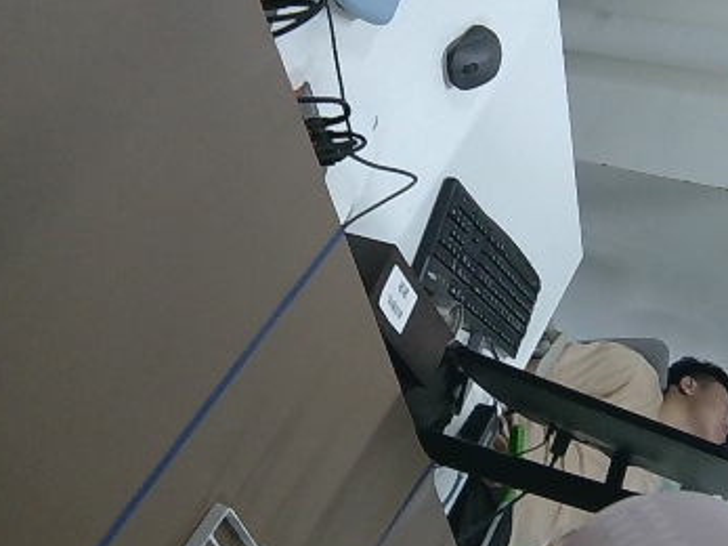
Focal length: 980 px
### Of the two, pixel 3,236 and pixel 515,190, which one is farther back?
Of pixel 3,236 and pixel 515,190, the one with the larger depth is pixel 515,190.

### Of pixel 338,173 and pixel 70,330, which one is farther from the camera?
Ranking pixel 70,330 and pixel 338,173 by depth, the farther comes out as pixel 338,173.

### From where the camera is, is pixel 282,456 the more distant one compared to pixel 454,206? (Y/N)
N

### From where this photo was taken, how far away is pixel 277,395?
The camera is separated from pixel 277,395 by 83.8 cm.

